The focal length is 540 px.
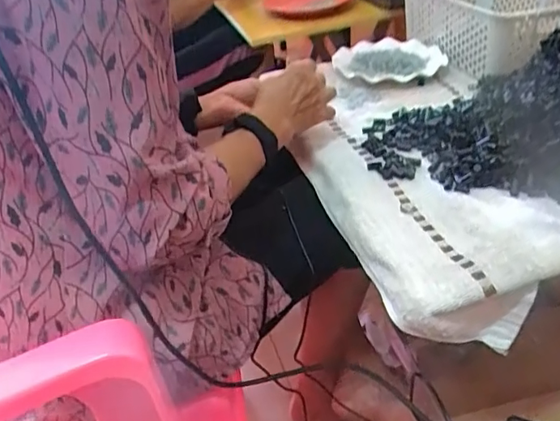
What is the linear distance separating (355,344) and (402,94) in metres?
0.395

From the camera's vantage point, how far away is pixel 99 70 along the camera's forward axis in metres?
0.398

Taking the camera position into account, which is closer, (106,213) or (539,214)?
(106,213)

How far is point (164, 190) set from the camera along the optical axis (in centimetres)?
45.1

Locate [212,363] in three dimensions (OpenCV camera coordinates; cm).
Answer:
(-7.4, 16.8, 58.8)

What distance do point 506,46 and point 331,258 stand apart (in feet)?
1.331

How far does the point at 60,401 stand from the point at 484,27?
775mm

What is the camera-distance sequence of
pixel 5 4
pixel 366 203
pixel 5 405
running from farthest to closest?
pixel 366 203
pixel 5 405
pixel 5 4

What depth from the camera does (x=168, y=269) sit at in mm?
548

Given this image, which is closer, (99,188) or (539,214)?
(99,188)

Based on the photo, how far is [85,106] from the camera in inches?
16.26

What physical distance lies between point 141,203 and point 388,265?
239 mm

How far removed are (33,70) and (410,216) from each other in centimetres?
38.8

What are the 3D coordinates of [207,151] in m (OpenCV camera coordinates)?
(-0.072, -0.059, 0.538)

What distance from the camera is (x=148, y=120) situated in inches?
16.79

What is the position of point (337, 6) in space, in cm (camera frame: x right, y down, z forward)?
(11.3, -40.1, 105.5)

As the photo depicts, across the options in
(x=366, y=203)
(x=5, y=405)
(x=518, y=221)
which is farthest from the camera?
(x=366, y=203)

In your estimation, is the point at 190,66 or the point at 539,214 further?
the point at 190,66

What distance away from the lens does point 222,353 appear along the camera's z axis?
0.590 metres

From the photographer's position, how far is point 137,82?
42.3 cm

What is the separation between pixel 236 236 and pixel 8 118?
0.960ft

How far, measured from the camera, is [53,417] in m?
0.552

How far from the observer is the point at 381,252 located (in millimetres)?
536
